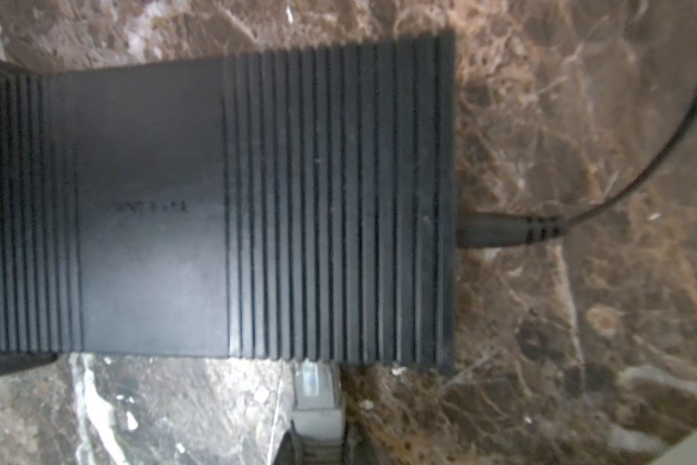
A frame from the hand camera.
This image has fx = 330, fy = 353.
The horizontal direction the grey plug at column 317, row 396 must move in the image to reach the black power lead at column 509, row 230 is right.
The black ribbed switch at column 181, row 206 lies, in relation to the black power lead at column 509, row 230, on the left side of it in the image.
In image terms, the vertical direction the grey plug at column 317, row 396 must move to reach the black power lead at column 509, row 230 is up.
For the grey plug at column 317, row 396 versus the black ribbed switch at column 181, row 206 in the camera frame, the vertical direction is down.
